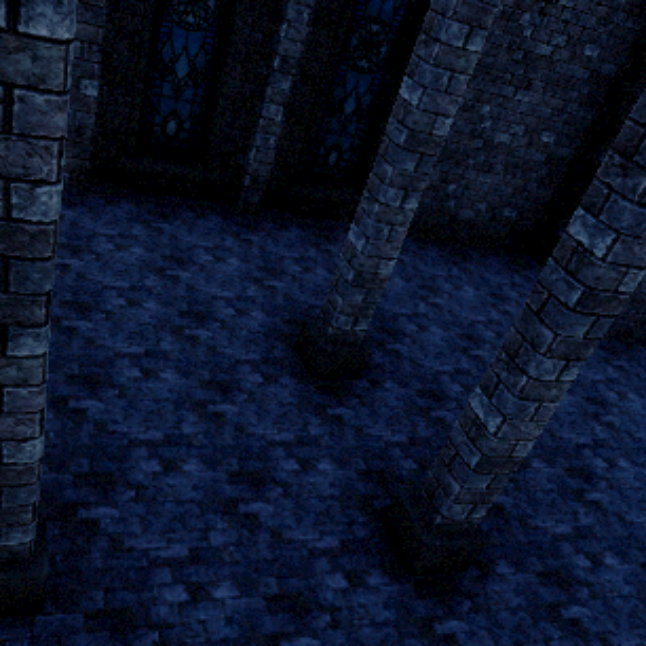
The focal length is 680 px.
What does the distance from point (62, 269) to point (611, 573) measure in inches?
302

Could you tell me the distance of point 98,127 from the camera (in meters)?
11.1

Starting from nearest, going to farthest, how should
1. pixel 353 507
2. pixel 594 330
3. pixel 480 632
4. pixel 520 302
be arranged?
pixel 594 330 < pixel 480 632 < pixel 353 507 < pixel 520 302

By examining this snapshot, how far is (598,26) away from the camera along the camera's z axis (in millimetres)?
12859

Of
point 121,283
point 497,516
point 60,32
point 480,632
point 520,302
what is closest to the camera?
point 60,32

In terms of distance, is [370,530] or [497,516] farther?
[497,516]

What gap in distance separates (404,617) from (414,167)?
4.57m

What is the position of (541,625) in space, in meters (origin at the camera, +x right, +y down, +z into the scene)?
(2.09, 2.93, 6.28)

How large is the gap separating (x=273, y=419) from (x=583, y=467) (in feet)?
13.8

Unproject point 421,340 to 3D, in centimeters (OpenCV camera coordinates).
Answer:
(147, 34, 1042)

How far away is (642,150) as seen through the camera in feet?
15.1

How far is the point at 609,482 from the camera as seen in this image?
8.74 metres

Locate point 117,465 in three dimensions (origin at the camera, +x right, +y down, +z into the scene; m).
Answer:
(-2.00, 1.41, 6.32)

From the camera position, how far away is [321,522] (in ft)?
21.4

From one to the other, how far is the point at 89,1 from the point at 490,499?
8.58 metres

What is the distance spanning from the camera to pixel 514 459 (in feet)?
19.0

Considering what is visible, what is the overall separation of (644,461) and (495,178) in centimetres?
657

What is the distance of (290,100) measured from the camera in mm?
11896

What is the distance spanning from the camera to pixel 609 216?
479cm

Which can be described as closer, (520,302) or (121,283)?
(121,283)

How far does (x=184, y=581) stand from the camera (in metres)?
5.44

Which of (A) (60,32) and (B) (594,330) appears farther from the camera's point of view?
(B) (594,330)

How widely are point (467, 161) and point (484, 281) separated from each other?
90.9 inches
